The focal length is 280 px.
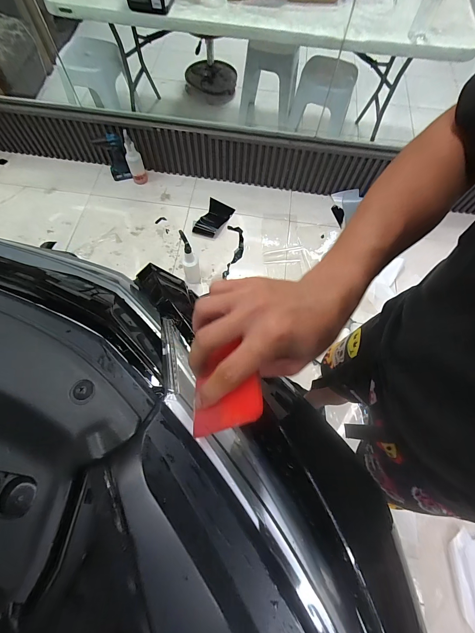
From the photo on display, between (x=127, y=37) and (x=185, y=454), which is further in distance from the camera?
(x=127, y=37)

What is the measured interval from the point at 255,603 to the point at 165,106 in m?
2.631

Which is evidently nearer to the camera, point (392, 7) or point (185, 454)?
point (185, 454)

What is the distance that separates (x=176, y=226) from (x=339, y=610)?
1.650 metres

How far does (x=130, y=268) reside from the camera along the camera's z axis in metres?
1.559

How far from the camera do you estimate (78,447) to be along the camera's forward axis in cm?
22.8

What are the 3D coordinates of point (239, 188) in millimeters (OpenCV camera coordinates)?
(13, -798, 1760)

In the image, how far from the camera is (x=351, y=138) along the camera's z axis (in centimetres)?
197.1

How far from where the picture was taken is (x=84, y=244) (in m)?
1.565

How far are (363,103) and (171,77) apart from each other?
1.455m

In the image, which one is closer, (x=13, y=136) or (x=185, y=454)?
(x=185, y=454)

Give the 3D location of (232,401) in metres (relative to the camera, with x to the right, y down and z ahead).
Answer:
(-0.004, 0.066, 0.218)

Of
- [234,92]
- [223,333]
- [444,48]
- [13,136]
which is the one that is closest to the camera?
[223,333]

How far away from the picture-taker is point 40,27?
1.889 metres

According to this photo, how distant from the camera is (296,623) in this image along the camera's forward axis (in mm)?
194

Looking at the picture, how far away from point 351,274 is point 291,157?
150.7cm

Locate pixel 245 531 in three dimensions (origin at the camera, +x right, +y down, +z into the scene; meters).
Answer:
(0.006, 0.167, 0.220)

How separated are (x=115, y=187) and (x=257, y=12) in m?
1.088

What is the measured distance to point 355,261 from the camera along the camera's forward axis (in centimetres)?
26.6

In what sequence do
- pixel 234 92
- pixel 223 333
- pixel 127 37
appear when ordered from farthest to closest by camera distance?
pixel 234 92
pixel 127 37
pixel 223 333

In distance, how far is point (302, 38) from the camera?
117.8 cm

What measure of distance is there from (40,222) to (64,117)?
22.40 inches

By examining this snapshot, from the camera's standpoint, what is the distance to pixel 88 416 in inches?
9.59
